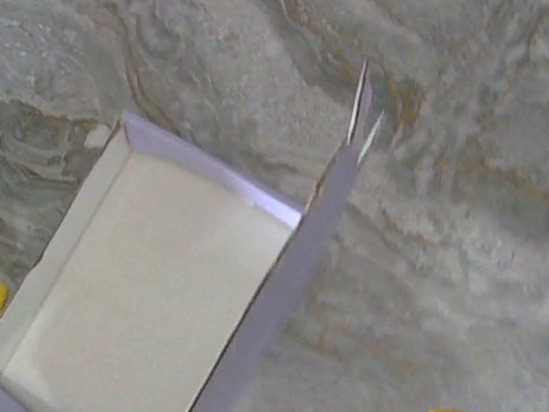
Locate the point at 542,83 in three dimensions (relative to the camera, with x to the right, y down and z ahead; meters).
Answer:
(0.169, -0.077, 0.351)

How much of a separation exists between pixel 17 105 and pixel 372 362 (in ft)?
0.940

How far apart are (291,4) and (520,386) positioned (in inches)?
11.04

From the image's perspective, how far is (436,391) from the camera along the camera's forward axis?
327 mm

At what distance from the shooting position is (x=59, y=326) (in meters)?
0.342

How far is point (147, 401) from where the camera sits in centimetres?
33.4

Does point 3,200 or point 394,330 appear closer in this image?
point 394,330

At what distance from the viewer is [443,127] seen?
13.78 inches

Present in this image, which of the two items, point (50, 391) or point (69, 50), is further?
point (69, 50)

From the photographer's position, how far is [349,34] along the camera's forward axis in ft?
1.186

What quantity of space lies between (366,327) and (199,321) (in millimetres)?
104

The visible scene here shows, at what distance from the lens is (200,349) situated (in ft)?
1.105

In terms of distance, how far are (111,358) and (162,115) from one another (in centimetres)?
16.0

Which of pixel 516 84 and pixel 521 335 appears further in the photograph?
pixel 516 84

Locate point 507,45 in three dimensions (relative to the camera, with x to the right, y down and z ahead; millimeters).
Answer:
(149, -102, 356)

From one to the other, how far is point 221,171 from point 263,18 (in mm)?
106

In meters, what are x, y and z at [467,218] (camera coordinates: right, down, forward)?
(0.120, 0.008, 0.341)

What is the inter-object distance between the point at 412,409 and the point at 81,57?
0.312 metres

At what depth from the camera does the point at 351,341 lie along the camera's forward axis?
0.334 meters

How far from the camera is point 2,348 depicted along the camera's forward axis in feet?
1.077

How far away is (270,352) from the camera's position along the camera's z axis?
335 millimetres
